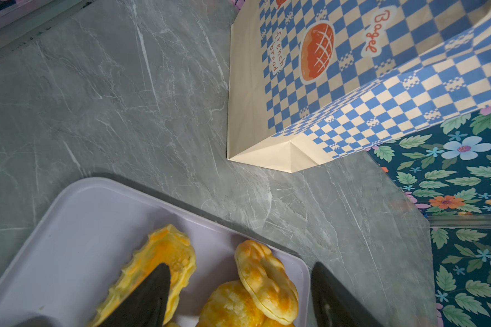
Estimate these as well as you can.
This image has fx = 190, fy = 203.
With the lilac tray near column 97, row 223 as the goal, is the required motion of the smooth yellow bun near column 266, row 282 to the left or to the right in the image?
Left
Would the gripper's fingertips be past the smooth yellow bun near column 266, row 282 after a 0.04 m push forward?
No
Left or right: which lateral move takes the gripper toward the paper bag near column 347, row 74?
Right
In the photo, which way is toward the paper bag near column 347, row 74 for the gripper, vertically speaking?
Up
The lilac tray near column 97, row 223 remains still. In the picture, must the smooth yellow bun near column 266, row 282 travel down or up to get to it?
Up
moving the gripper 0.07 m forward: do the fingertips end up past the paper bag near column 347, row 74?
No
